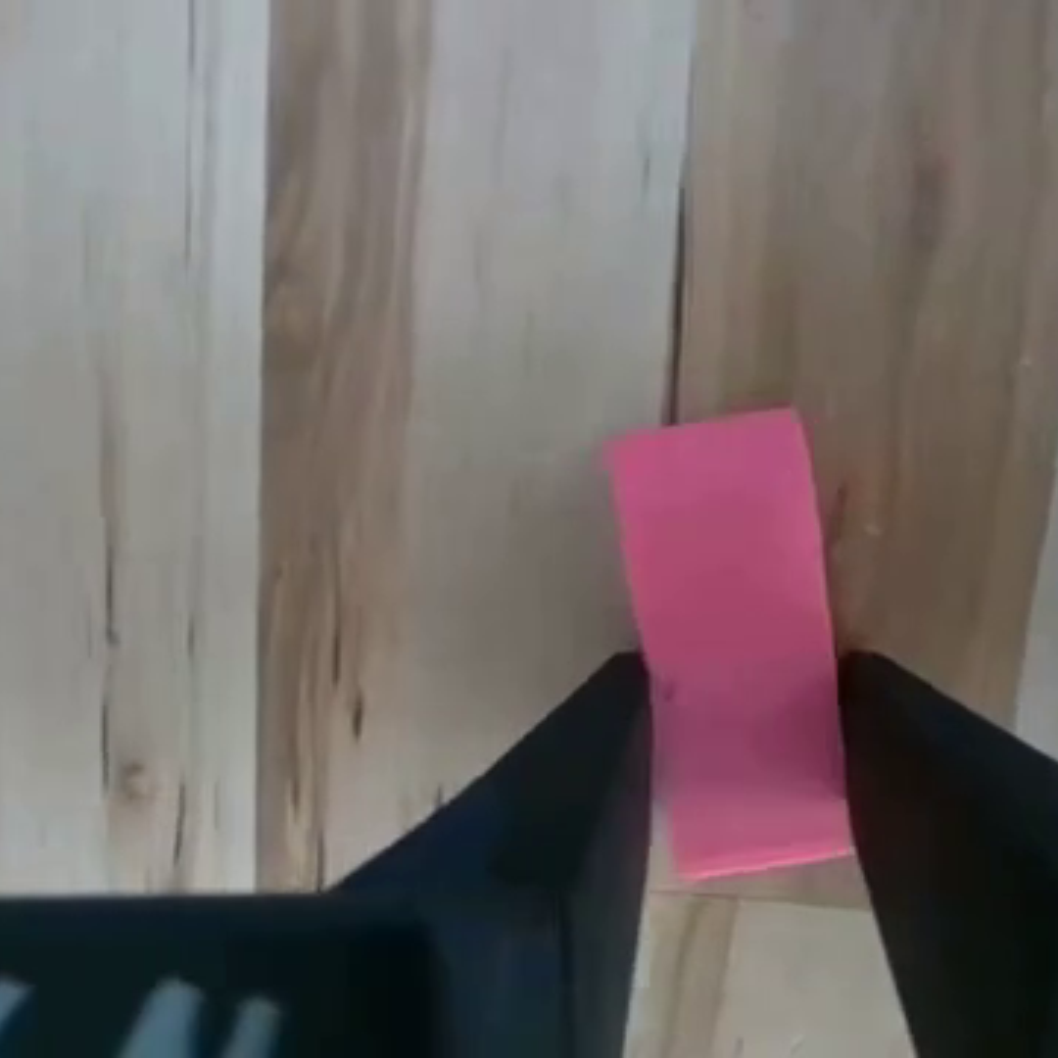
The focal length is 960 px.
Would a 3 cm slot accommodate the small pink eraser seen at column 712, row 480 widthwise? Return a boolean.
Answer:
True
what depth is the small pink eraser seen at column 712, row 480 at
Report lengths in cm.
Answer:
Approx. 9.1 cm
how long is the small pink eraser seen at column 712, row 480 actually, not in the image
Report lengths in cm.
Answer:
Approx. 4.5 cm
